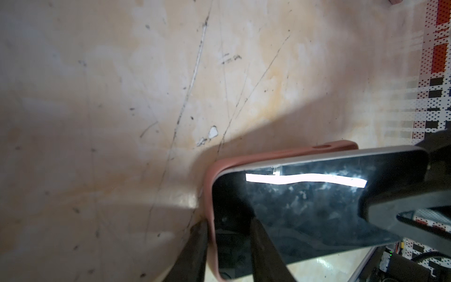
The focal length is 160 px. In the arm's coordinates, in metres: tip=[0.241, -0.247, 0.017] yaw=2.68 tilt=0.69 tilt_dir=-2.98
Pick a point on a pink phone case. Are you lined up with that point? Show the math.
Pink phone case: at (218, 167)
Going straight down, the gripper lands at: (227, 231)
Gap right in the picture: about -0.004 m
Gap up in the picture: about 0.036 m
Picture right, in the arm's axes = (cos(yaw), sin(yaw)) = (cos(2.68), sin(2.68)) = (-0.895, 0.445)
Picture up, in the arm's axes = (-sin(yaw), cos(yaw)) = (-0.445, -0.895)
Move = gap right * picture right + gap up * picture up = -0.004 * (-0.895, 0.445) + 0.036 * (-0.445, -0.895) = (-0.012, -0.034) m
New position = tip + move = (0.241, -0.247) + (-0.012, -0.034) = (0.229, -0.281) m
Length of the move = sqrt((-0.012)^2 + (-0.034)^2) = 0.036 m
Lined up (within 0.02 m)? 0.036 >= 0.02, so no
